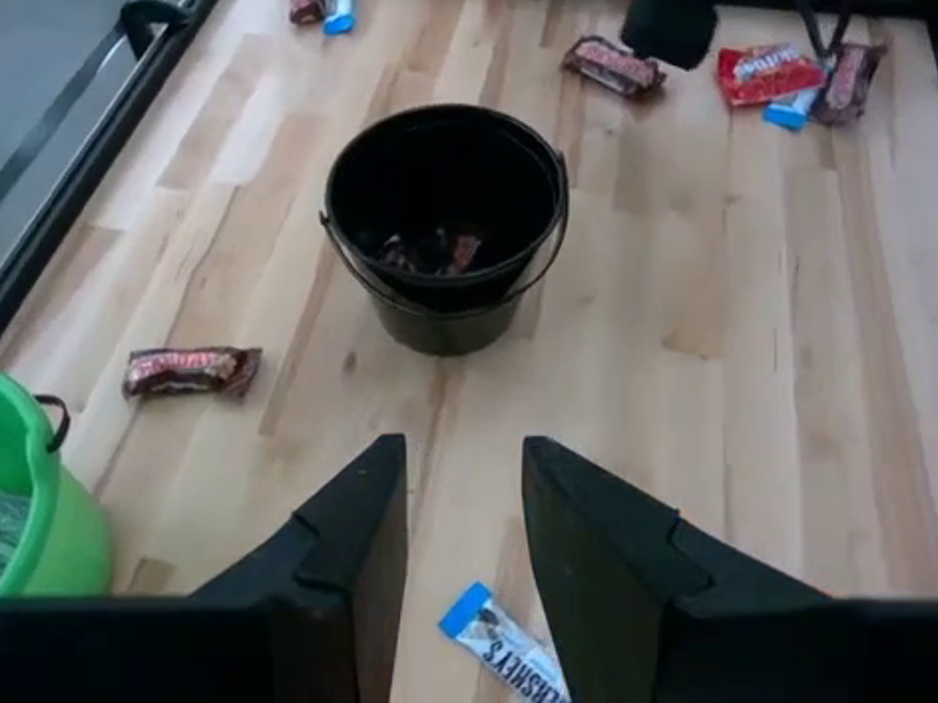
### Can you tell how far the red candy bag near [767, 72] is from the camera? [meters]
It's about 0.579 m away.

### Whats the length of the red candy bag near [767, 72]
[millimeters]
around 89 mm

